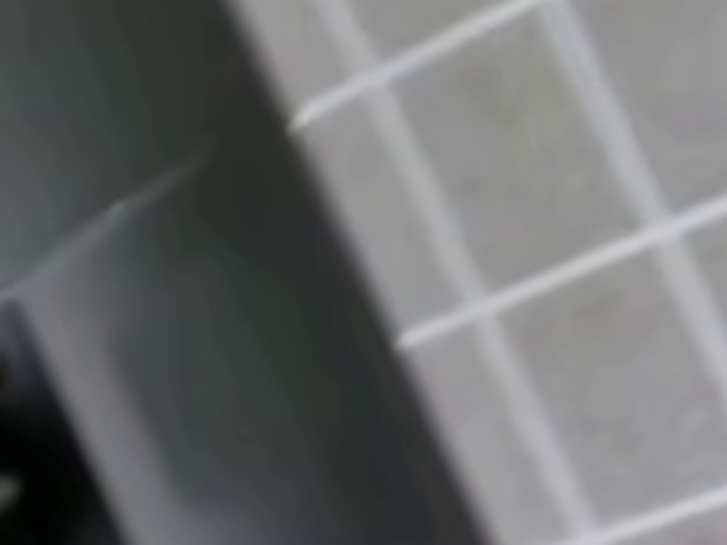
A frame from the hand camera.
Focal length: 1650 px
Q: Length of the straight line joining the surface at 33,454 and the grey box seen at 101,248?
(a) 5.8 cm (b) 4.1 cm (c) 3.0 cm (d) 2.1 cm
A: (a) 5.8 cm
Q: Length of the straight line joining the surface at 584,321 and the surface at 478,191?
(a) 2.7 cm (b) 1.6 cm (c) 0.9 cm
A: (a) 2.7 cm
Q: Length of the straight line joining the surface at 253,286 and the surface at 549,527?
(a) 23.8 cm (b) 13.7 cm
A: (b) 13.7 cm
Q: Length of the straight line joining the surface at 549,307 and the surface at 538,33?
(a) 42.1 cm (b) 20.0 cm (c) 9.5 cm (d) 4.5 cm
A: (d) 4.5 cm
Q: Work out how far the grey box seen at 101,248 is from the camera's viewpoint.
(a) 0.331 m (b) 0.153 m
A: (a) 0.331 m
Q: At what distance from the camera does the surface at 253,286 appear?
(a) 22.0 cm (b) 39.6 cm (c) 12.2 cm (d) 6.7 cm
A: (b) 39.6 cm
